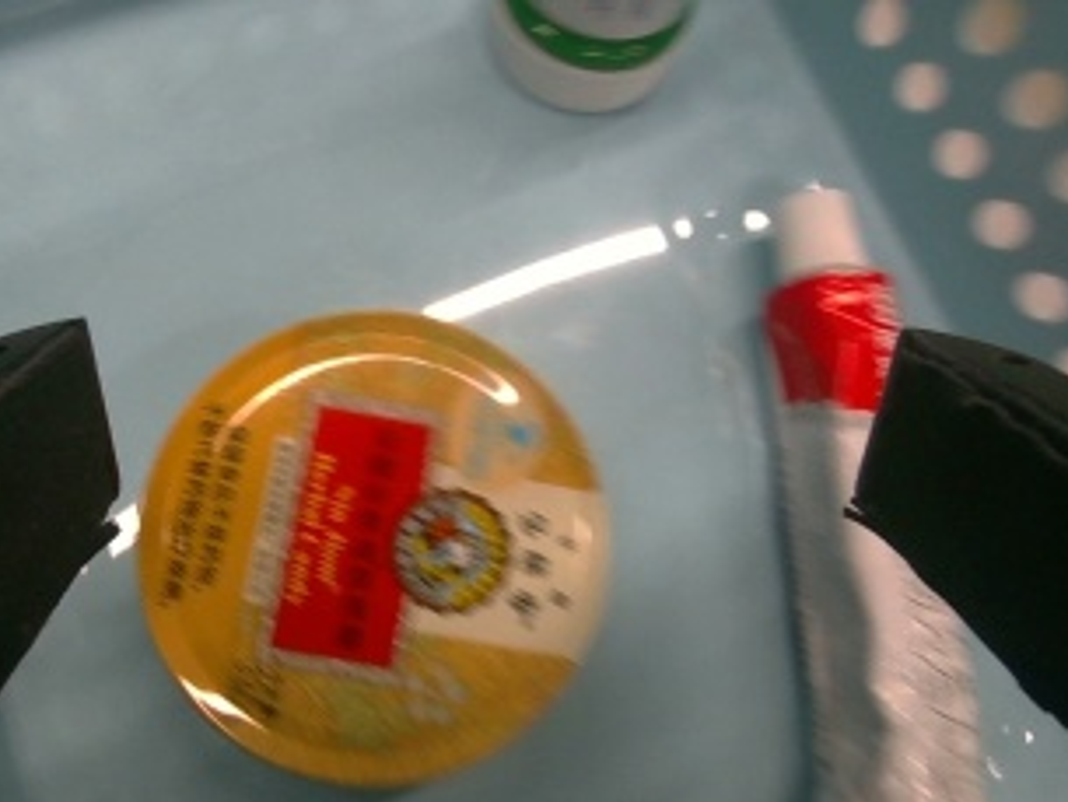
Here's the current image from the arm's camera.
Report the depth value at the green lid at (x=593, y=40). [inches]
5.5 inches.
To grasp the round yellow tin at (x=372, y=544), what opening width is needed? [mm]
66 millimetres.
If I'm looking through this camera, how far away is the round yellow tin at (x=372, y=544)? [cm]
10.8 centimetres.
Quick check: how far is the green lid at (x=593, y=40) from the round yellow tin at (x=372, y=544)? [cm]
10.0 centimetres.
